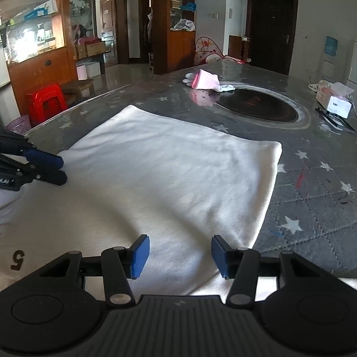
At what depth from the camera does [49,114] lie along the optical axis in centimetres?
149.0

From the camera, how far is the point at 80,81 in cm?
179.3

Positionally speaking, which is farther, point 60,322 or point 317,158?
point 317,158

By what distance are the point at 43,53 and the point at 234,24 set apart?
131.64 inches

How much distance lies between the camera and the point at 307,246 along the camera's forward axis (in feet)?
0.547

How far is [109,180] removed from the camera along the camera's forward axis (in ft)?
0.750

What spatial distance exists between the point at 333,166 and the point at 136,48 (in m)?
4.766

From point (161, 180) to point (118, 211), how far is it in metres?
0.061

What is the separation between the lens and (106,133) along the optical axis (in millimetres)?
309

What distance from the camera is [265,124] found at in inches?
14.18

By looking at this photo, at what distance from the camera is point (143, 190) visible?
217 millimetres

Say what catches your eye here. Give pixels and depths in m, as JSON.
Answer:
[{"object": "red stool", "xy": [45, 102], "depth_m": 1.423}, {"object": "tissue box", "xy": [335, 102], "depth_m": 0.442}]

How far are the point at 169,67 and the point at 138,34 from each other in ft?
5.056

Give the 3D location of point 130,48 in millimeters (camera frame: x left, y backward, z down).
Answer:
(1110, -3937, -3025)

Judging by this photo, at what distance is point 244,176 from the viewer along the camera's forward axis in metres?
0.235

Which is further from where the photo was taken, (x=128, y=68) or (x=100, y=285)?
(x=128, y=68)

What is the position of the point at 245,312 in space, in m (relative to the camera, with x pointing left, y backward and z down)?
(-0.019, -0.045, 0.037)
